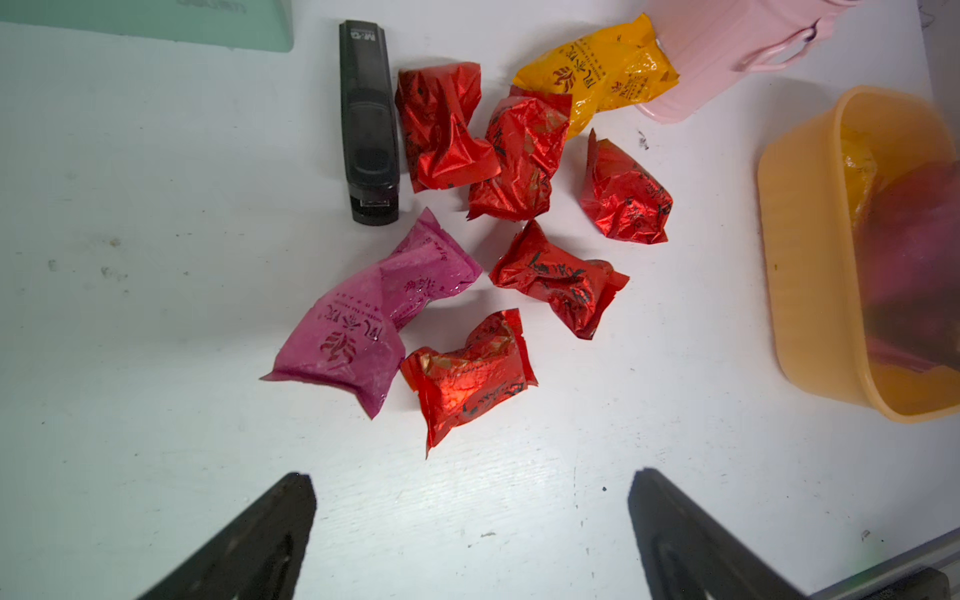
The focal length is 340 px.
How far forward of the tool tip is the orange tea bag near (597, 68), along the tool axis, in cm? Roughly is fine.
approx. 20 centimetres
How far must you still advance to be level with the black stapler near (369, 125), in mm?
approx. 137 millimetres
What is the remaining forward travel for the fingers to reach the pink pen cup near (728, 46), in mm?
approx. 200 millimetres
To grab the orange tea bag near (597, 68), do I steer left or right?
right
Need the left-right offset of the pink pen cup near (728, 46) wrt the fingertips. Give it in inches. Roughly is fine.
6 inches to the right
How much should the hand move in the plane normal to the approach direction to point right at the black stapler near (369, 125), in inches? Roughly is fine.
2 inches to the left and 3 inches up
